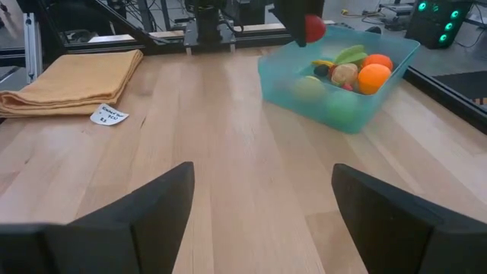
Q1. The small white tag @ (107,116) within 20 inches of the fingers' ends? Write 1 for yes and 0 for no.
A1. 1

